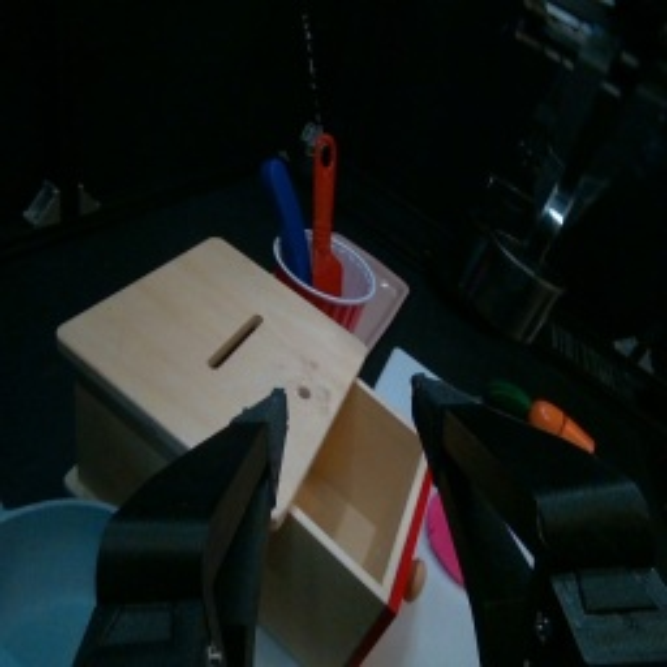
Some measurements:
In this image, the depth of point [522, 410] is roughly 0.50 m.
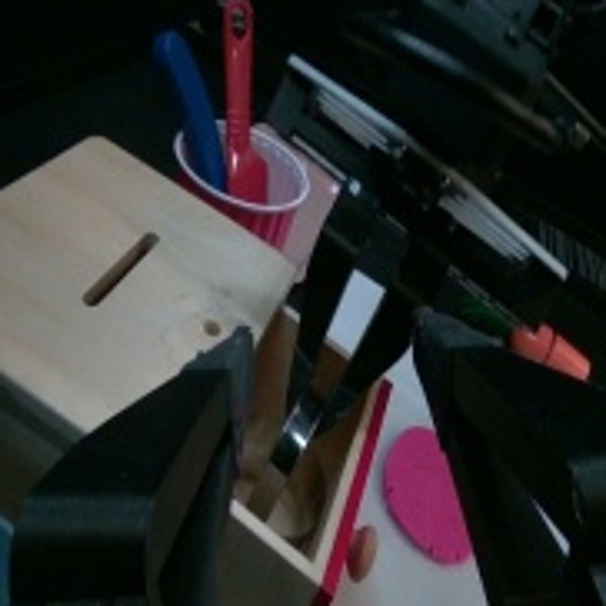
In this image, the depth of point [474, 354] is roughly 0.11 m.
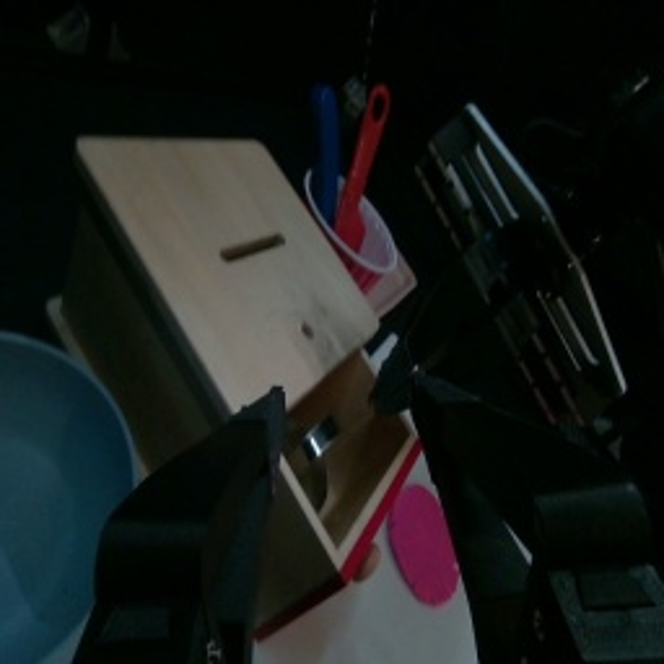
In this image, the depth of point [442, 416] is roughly 0.11 m.
